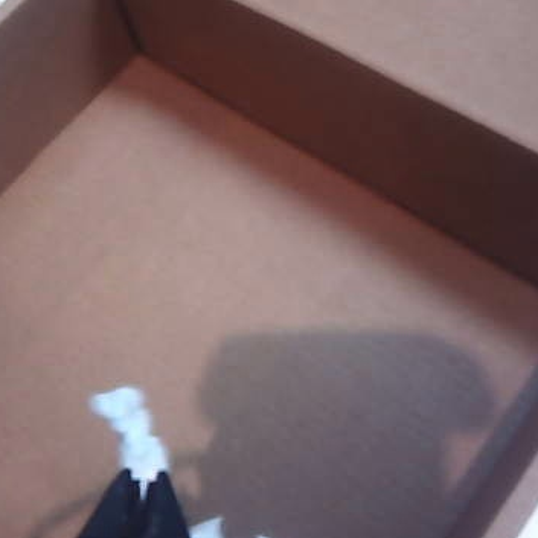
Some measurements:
> Is 24 cm more than the distance from the fingertips to the box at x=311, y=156? True or false?
True.
